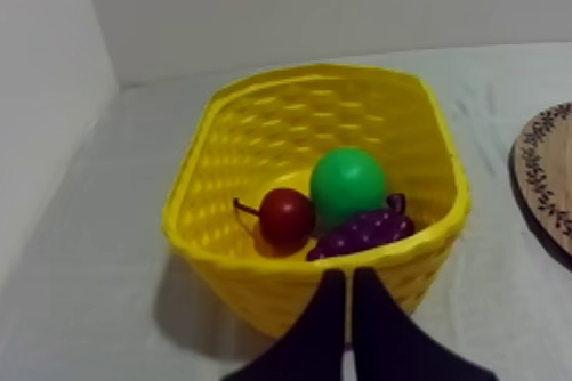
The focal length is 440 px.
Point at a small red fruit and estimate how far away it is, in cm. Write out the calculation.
Position in the image: (286, 216)
Edges: (260, 230), (303, 194)
Span in pixels = √((303 − 260)² + (230 − 194)²) = 56 px
Real span ≈ 4.8 cm
Distance = focal length × real span / span in pixels = 440 × 4.8 / 56 = 37.7 cm
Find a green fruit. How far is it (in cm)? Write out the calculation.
Position in the image: (346, 184)
Edges: (311, 197), (380, 168)
Span in pixels = √((380 − 311)² + (197 − 168)²) = 75 px
Real span ≈ 6.4 cm
Distance = focal length × real span / span in pixels = 440 × 6.4 / 75 = 37.5 cm
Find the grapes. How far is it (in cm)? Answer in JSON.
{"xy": [362, 232], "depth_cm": 31.9}
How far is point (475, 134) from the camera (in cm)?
48.7
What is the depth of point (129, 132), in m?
0.596
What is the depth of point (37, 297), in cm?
35.9
